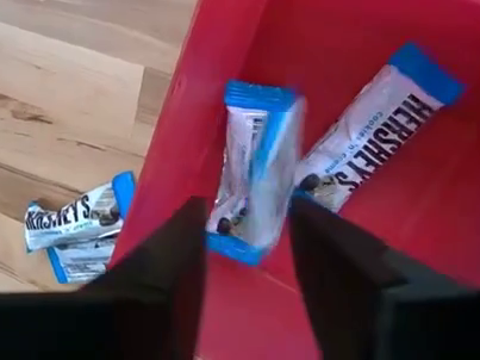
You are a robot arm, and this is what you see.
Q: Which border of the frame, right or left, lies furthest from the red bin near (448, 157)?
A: left
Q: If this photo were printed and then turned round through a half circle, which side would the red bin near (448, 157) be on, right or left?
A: left
